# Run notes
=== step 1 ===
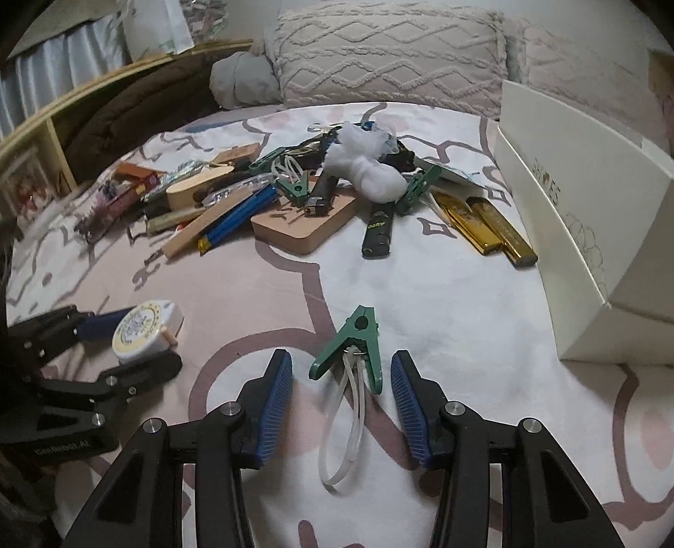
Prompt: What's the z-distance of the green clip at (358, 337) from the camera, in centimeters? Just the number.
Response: 12.0

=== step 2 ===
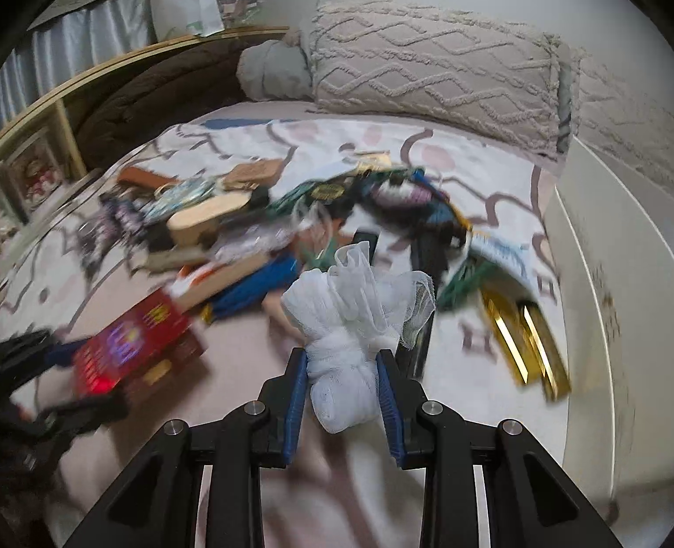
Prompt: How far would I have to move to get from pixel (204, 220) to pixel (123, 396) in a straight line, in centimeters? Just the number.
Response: 17.9

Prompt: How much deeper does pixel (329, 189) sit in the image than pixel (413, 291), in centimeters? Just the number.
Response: 13.9

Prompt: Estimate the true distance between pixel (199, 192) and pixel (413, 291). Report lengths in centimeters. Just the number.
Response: 25.0

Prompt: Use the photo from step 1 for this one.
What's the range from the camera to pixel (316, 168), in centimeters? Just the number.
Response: 28.9

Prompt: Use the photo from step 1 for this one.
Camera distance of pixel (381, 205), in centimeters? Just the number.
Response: 20.5

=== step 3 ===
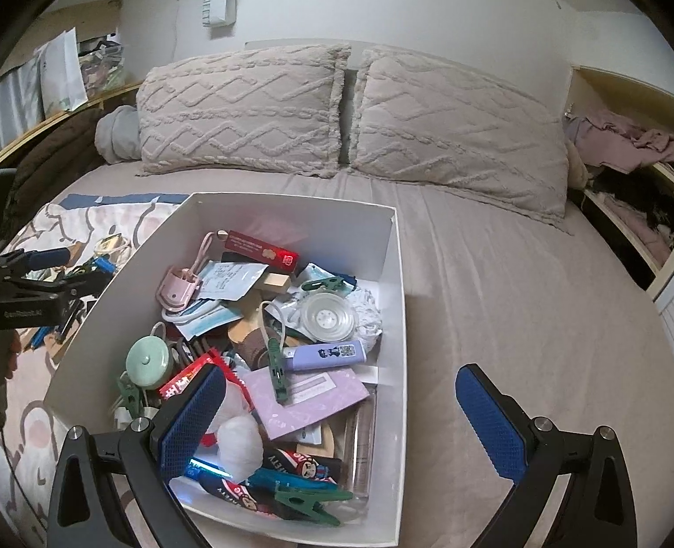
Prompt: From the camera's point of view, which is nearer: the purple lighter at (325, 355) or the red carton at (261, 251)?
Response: purple lighter

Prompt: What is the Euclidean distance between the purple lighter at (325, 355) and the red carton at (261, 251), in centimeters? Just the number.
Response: 14.0

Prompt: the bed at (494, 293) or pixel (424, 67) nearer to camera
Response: bed at (494, 293)

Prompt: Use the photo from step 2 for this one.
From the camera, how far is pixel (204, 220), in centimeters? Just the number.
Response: 23.3

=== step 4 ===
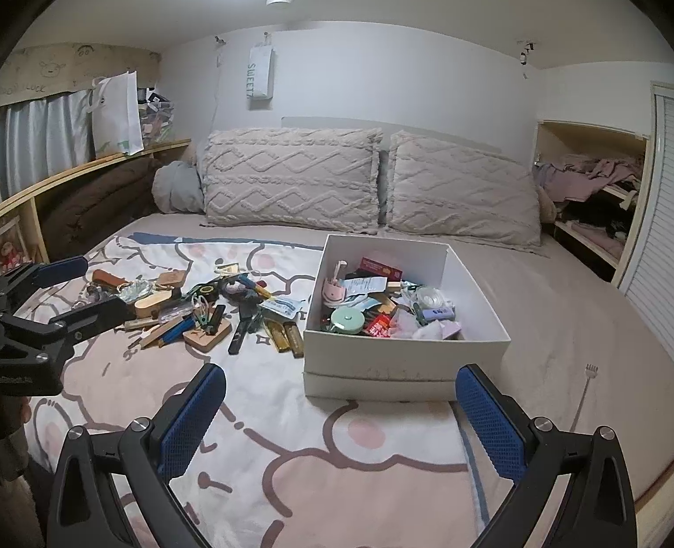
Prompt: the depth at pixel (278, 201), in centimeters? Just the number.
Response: 91.0

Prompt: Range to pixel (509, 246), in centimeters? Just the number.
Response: 88.6

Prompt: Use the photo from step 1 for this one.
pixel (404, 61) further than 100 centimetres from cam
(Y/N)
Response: N.

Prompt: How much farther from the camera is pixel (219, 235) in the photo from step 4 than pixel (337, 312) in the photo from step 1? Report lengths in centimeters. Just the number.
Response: 72.6

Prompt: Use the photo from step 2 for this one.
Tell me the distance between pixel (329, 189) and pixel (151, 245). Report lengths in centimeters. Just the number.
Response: 19.3

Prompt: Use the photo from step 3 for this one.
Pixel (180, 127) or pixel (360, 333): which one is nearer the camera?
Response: pixel (360, 333)

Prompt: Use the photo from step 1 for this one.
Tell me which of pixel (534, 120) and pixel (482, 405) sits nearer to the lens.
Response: pixel (482, 405)

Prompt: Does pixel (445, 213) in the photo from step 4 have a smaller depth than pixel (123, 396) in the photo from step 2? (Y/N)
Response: N.

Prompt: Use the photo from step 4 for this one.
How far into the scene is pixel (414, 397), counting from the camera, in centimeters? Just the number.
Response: 32.5

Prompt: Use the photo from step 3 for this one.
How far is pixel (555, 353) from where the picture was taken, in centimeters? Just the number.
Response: 28.9

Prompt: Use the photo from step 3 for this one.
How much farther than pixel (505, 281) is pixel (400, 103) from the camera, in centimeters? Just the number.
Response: 15.6

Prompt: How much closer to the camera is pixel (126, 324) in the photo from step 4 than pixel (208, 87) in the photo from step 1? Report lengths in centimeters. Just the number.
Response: 31.4

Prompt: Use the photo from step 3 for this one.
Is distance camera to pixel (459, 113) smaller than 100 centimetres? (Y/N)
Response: Y.

